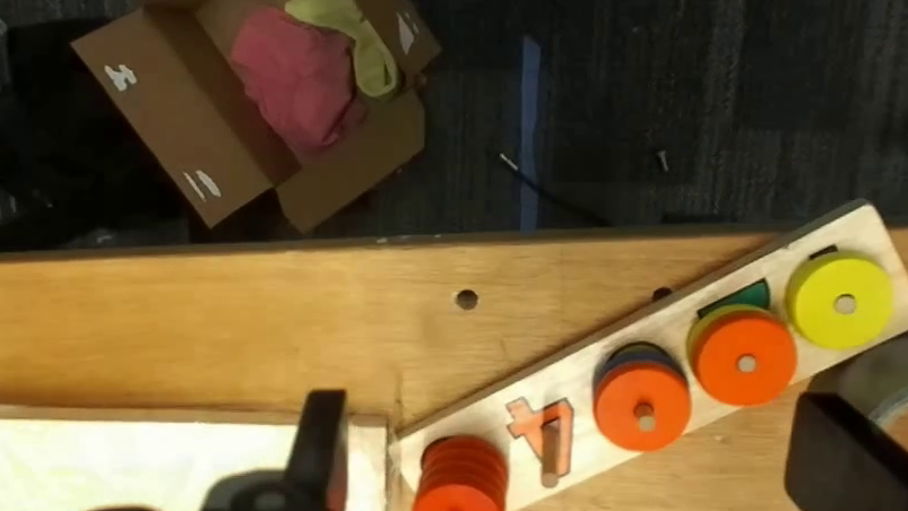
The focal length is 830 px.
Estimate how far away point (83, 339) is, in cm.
38.2
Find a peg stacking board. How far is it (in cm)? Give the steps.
Pixel: (811, 301)
Opposite edges: (414, 507), (898, 256)
Apparent size = sqrt((898 - 414)**2 + (507 - 256)**2) = 545 px
True size ~ 20.4 cm
Depth = focal length * true size / apparent size = 830 * 20.4 / 545 = 31.1 cm
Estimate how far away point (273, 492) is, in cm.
11.6
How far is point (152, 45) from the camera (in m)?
1.052
